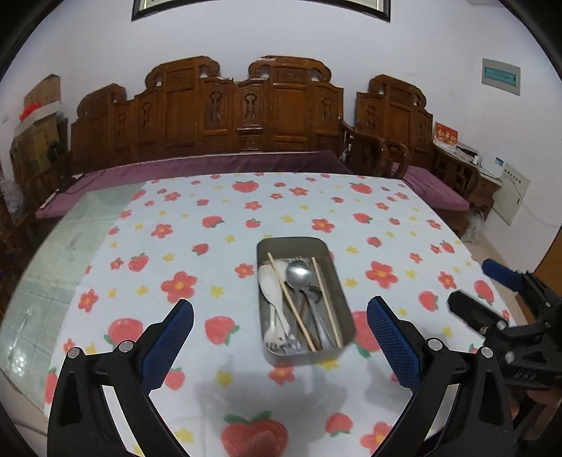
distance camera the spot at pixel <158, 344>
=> 71 millimeters
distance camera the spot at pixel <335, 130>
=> 1244 millimeters
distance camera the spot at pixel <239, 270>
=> 388 millimeters
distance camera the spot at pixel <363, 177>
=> 764 millimeters
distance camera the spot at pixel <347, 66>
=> 1042 millimeters
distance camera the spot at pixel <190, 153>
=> 1213 millimeters
